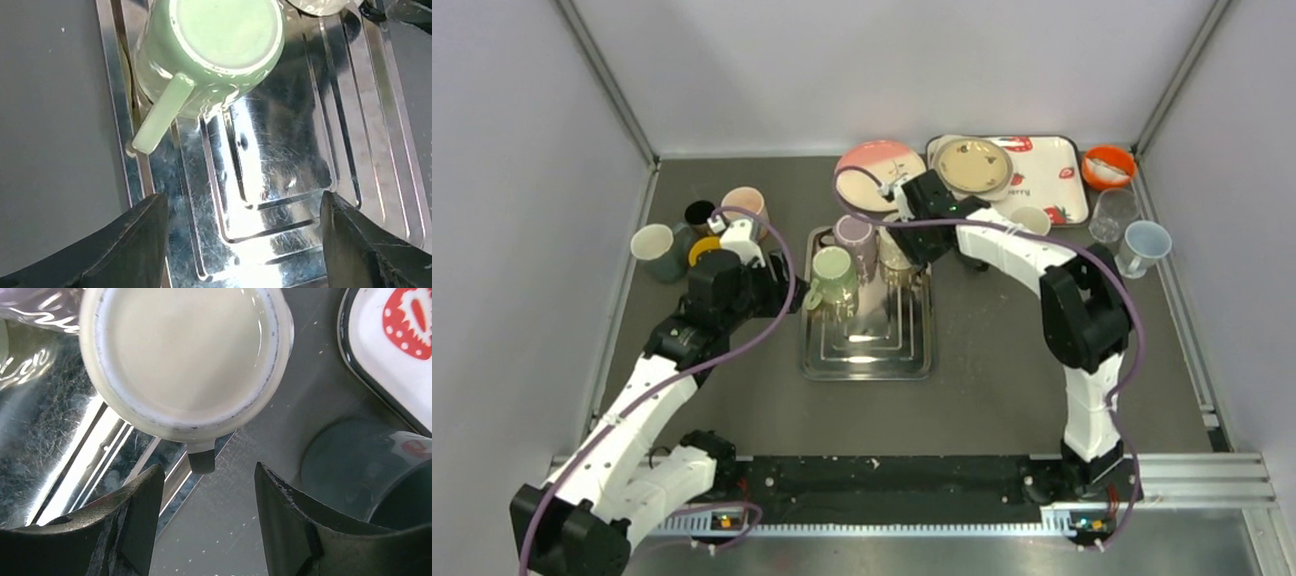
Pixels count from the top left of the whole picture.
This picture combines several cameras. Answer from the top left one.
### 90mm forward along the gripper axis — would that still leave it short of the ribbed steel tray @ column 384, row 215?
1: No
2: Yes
2

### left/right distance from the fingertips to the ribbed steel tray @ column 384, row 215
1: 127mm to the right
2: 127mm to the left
1

